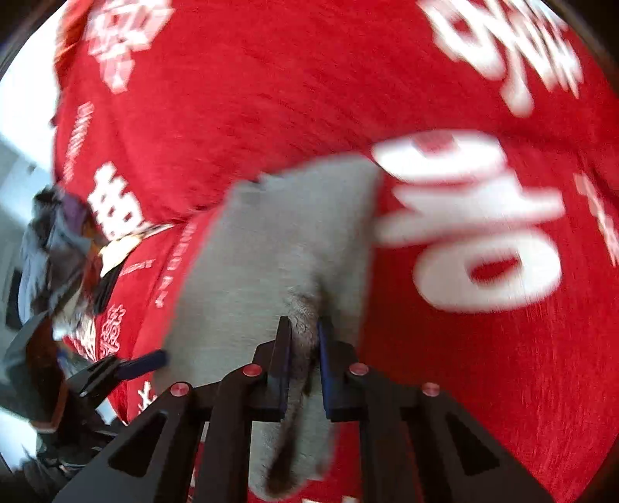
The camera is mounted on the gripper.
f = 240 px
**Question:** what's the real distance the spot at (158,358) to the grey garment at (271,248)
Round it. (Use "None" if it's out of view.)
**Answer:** Somewhere around 15 cm.

